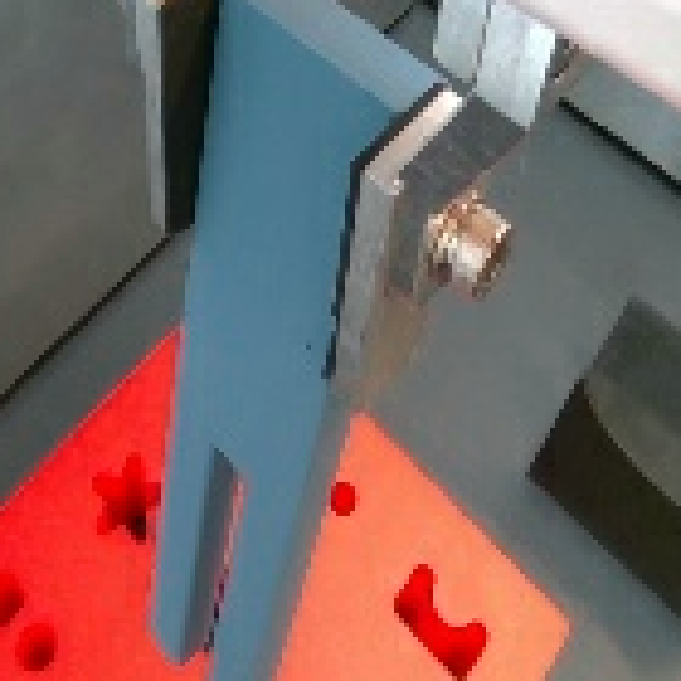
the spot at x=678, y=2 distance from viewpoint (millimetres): 72
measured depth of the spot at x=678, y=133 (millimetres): 598
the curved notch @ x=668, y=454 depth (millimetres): 485
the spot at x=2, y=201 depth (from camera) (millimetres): 425
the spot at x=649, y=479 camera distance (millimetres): 411
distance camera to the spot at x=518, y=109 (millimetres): 112
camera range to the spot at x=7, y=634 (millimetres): 323
